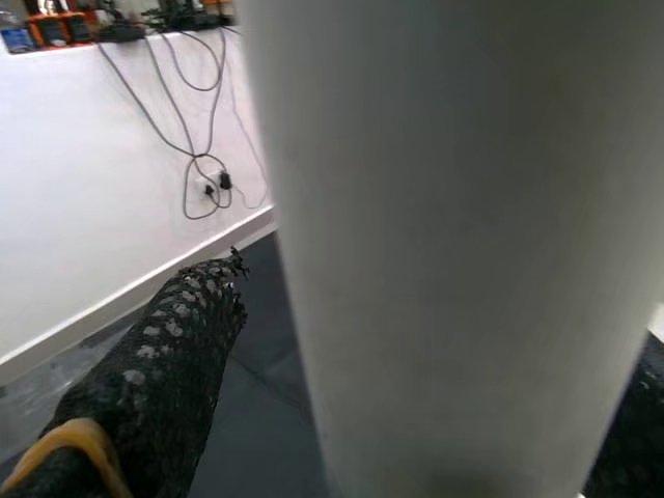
Q1. Nearer to camera: point column 552, row 363, or point column 54, row 392? Answer in JSON.
A1. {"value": "point column 552, row 363"}

Q2. From where this photo was taken, how far away is point column 548, row 479 in cm? Answer in JSON.
A2. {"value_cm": 6.0}

Q3. Is point column 421, row 106 further away from the camera than point column 167, row 431? Answer in JSON.
A3. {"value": false}

Q4. which one closer to camera, point column 231, row 329 or point column 297, row 104? Answer in JSON.
A4. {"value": "point column 297, row 104"}

